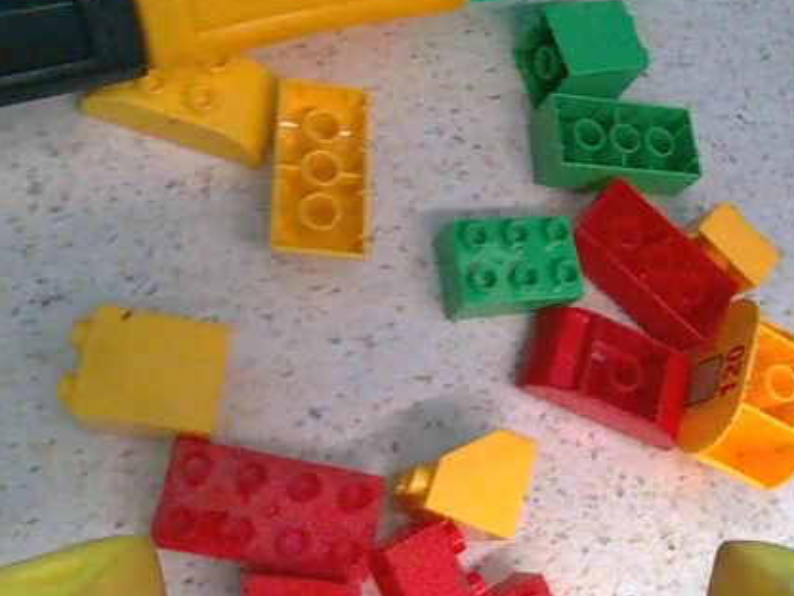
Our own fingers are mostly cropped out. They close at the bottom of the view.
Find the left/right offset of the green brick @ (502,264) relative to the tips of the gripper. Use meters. Right: 0.023 meters
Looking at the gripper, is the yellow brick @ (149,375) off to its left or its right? Left
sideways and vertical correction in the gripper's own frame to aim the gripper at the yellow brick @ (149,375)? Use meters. Left: 0.079 meters, down: 0.038 meters
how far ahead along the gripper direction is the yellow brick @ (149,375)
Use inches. 4.2 inches
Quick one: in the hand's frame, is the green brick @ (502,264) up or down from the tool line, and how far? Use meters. Down: 0.033 meters
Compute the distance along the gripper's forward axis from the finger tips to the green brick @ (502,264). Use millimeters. 174 millimeters
